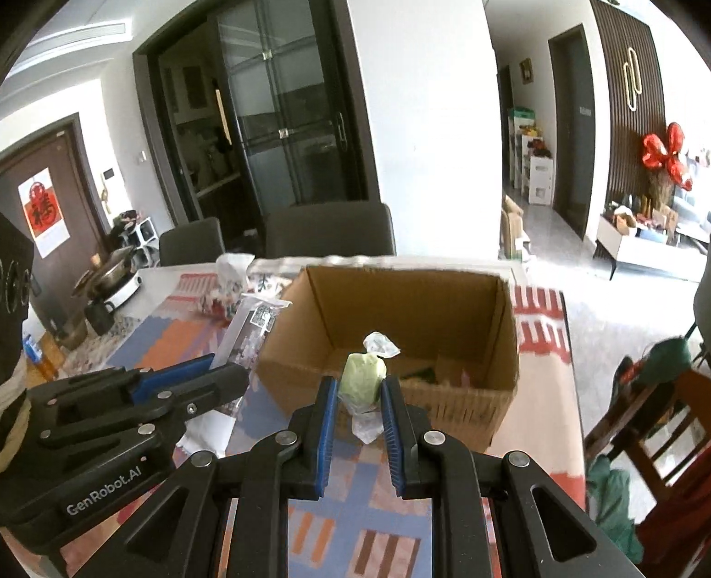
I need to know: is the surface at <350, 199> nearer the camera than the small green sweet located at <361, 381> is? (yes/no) no
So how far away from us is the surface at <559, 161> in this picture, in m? 2.32 m
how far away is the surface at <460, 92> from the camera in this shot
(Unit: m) 0.94 m
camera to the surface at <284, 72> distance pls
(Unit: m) 1.14 m
